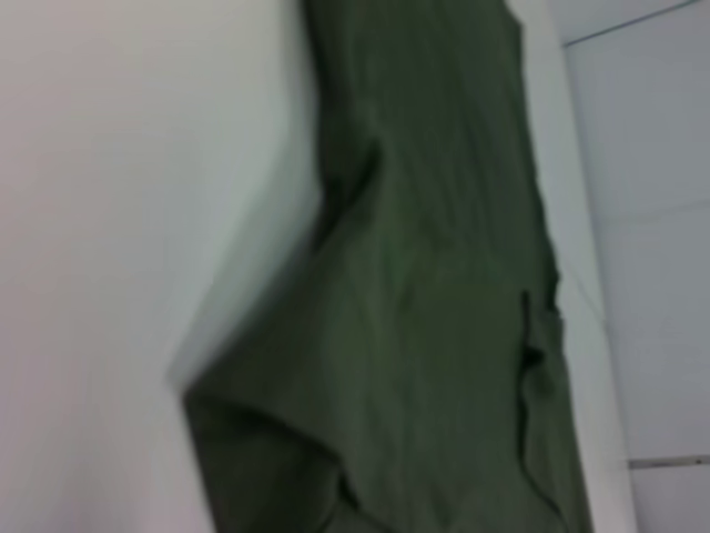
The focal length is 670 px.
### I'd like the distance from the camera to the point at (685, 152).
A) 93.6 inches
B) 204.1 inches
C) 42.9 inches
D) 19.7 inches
C

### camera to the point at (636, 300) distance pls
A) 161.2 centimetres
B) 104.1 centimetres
B

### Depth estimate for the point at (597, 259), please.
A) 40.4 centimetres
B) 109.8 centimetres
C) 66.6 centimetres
B

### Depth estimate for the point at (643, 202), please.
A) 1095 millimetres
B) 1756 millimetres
A

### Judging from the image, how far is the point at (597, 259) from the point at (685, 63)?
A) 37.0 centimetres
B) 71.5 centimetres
A

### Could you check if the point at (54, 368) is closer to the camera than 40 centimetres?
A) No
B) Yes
B

